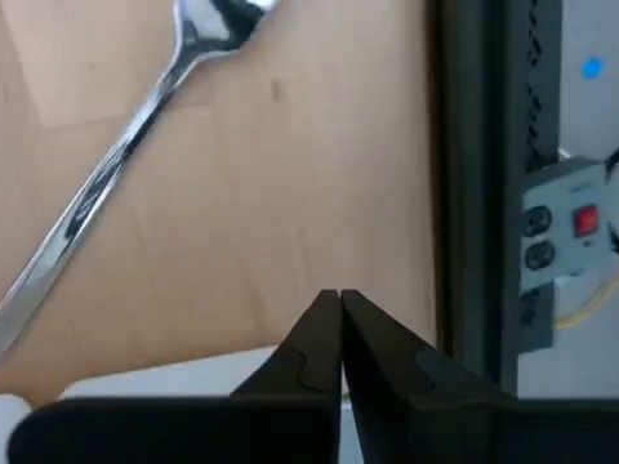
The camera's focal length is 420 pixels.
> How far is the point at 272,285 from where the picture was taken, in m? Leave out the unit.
0.131
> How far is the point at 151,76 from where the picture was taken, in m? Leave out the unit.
0.105
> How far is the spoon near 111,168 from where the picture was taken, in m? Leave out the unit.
0.112
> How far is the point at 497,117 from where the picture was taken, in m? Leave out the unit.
0.112
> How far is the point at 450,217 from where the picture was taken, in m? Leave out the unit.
0.127
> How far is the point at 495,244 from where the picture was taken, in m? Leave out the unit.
0.122
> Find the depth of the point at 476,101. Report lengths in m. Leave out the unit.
0.112
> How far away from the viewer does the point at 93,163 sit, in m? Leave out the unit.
0.111
